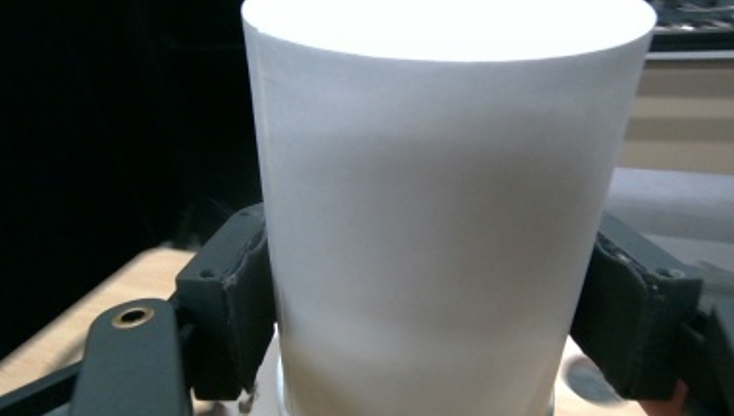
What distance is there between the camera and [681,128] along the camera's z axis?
121.7 centimetres

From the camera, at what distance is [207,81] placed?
50.44 inches

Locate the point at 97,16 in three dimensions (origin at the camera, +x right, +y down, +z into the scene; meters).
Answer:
(-0.718, -0.512, 1.134)

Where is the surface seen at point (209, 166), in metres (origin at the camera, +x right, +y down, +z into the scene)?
(-0.537, -0.141, 1.446)

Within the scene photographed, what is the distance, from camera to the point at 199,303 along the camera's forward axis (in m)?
0.068

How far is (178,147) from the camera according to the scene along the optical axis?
1377 mm

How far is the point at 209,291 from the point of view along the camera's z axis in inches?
2.66

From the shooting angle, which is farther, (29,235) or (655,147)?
(655,147)

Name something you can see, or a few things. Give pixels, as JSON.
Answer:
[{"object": "cup", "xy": [438, 214]}]

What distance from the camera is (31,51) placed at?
3.302 ft

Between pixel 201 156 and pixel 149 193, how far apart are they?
0.200 m

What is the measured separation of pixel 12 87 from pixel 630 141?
1.673 meters

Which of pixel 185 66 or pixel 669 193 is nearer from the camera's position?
pixel 185 66

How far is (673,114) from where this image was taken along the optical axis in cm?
121.0

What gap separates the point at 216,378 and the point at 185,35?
4.476 ft

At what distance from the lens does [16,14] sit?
0.966 m

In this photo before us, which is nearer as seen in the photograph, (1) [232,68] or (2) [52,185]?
(2) [52,185]

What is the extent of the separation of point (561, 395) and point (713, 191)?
1493 millimetres
